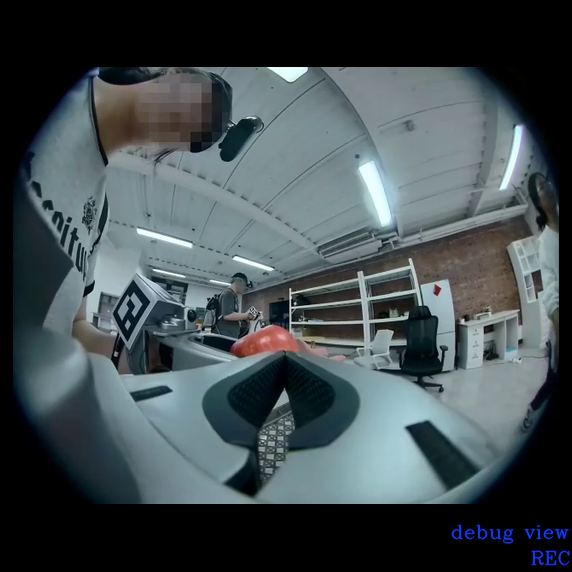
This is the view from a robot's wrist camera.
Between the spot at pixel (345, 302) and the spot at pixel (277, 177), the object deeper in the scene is the spot at pixel (345, 302).
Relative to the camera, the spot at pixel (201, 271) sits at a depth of 13 feet.
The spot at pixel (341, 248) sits 8 feet from the camera.
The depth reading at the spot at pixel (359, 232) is 7 feet.
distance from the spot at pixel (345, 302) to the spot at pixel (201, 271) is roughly 15 feet
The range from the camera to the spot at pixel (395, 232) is 6 feet.
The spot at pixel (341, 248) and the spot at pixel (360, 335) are 6 feet apart.
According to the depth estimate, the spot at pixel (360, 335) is 8 feet from the camera.
